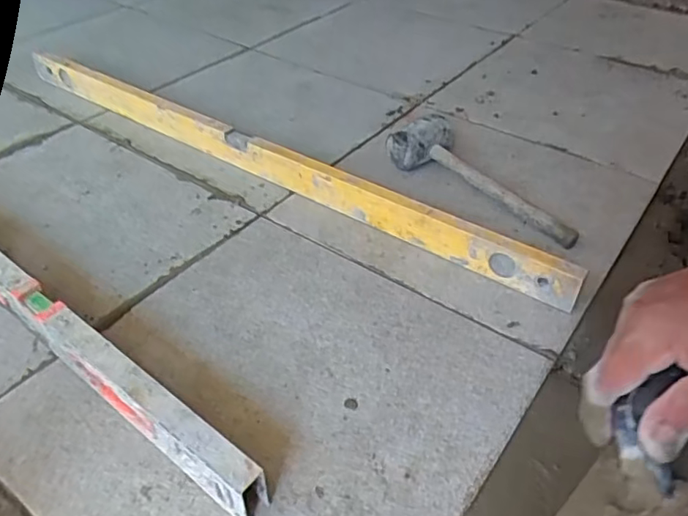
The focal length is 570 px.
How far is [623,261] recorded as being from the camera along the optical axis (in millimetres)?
687

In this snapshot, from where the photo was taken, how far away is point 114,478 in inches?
18.83

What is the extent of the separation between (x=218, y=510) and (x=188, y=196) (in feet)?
1.454

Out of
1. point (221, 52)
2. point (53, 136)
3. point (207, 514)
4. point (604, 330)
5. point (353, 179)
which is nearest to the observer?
point (207, 514)

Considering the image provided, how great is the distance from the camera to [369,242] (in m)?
0.709

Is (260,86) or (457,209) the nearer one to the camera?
(457,209)

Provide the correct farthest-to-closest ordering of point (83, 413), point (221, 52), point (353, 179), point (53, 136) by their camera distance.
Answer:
point (221, 52) → point (53, 136) → point (353, 179) → point (83, 413)

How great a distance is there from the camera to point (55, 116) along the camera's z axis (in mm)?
949

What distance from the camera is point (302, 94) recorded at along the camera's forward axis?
3.289 feet

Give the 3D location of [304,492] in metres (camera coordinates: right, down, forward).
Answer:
(-0.032, 0.191, 0.469)

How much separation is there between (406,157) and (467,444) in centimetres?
43.0

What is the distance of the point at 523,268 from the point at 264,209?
1.119 ft

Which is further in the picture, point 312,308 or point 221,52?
point 221,52

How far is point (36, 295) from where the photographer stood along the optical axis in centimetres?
56.2

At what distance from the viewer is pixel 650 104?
3.385 ft

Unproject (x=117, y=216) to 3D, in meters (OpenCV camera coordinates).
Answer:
(-0.294, -0.054, 0.745)

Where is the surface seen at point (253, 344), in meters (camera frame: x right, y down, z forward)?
(-0.092, 0.089, 0.587)

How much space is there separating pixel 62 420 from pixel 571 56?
110.5 cm

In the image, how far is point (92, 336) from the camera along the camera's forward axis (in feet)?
1.694

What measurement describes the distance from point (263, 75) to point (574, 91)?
1.897 ft

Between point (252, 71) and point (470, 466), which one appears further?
point (252, 71)

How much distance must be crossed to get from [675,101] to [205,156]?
83.1cm

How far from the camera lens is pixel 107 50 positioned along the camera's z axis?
115.4cm
